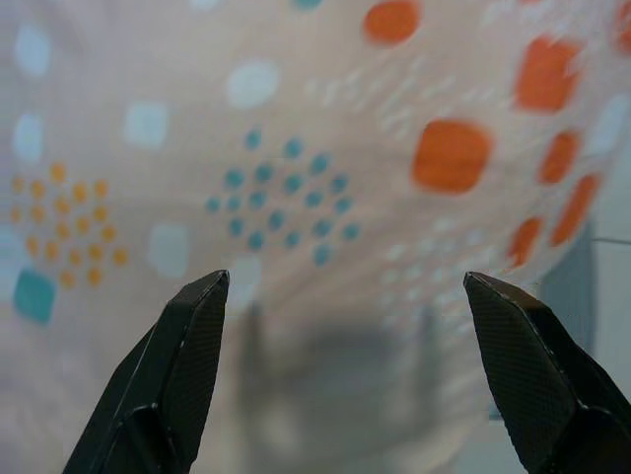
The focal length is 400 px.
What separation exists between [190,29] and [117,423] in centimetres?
15.1

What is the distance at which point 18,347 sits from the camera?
0.676 ft

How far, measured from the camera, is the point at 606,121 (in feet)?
0.63

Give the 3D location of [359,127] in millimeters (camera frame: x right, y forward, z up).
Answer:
(18, 167, 43)

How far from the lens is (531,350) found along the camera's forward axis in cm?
8.0

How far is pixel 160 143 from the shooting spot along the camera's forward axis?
16.9 cm

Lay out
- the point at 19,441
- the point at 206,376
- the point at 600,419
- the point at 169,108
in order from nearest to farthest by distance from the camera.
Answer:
the point at 600,419 < the point at 206,376 < the point at 169,108 < the point at 19,441

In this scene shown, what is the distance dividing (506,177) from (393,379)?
110mm

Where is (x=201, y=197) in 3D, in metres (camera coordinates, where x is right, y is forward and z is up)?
(-0.050, 0.173, 0.015)

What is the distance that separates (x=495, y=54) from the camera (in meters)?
0.16

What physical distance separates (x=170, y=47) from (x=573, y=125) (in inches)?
7.13

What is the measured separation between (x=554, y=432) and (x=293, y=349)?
130 mm

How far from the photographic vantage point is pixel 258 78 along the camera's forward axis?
0.16 metres

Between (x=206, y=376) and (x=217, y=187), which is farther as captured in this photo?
(x=217, y=187)

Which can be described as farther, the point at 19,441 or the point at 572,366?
the point at 19,441

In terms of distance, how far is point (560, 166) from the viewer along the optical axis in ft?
0.60

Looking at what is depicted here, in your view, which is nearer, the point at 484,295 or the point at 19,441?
the point at 484,295

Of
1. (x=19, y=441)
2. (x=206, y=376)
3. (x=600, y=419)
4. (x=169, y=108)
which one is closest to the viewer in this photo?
(x=600, y=419)

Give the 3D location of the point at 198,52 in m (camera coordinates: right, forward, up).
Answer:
(-0.048, 0.161, 0.073)

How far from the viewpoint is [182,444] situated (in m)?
0.07

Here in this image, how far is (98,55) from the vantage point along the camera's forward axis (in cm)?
16.7

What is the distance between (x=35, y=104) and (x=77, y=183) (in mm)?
40

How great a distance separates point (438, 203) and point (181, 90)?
120mm
